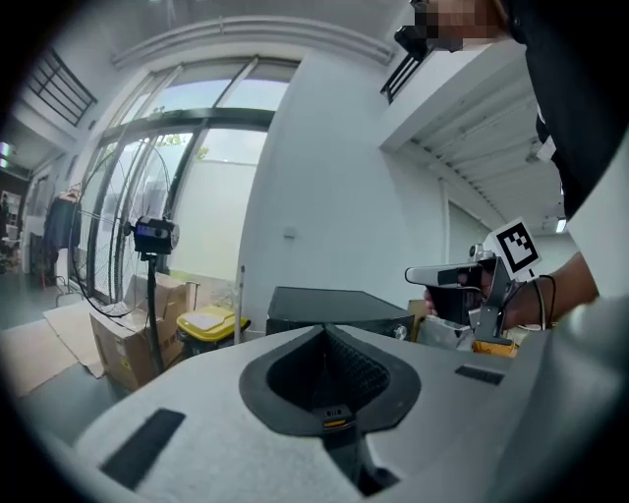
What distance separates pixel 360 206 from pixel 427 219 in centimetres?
99.0

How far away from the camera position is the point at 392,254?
1.412m

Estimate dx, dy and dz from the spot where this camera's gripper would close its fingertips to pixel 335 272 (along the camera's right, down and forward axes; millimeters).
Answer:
(149, 125, 1137)

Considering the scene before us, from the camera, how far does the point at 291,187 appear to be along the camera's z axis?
1.178 m

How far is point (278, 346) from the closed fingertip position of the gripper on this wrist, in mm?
46

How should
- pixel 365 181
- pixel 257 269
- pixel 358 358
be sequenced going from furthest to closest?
1. pixel 365 181
2. pixel 257 269
3. pixel 358 358

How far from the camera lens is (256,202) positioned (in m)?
1.087

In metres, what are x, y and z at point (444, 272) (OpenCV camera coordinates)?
(0.179, 0.030, 0.171)

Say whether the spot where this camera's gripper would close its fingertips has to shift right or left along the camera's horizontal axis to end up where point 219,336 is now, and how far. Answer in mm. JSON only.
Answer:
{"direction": "left", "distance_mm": 567}

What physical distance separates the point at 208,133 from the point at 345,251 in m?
2.137

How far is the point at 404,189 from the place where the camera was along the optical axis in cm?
149.4

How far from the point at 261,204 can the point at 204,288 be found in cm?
93.4

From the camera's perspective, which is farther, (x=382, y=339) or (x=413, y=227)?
(x=413, y=227)

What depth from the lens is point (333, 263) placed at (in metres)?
1.246

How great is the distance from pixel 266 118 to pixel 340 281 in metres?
1.985

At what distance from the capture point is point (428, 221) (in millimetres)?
1590

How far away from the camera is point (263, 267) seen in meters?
1.103

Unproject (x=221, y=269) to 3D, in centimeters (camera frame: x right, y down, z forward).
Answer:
(-92.8, 17.6, 129.9)

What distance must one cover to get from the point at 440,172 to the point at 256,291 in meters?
2.717

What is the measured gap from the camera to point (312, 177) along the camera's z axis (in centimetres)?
122.4

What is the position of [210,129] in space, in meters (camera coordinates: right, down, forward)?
(-1.315, -1.521, 1.290)

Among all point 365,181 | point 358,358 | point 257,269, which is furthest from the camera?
point 365,181

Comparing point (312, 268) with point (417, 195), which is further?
point (417, 195)

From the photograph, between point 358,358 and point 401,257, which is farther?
point 401,257

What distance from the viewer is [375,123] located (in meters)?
1.448

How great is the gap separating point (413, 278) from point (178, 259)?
185.7 centimetres

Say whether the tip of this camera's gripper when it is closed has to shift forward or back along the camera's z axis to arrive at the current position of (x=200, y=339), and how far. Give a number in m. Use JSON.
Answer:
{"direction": "forward", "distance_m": 0.518}
